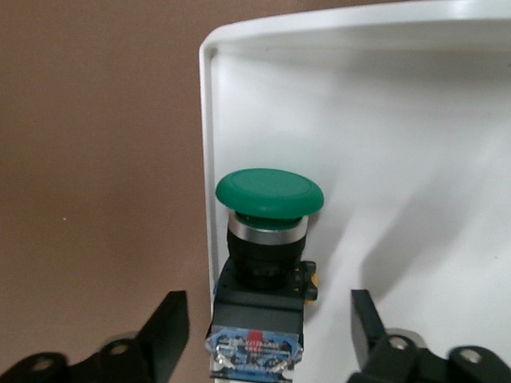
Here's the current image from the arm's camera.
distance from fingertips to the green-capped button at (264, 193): 65 millimeters.
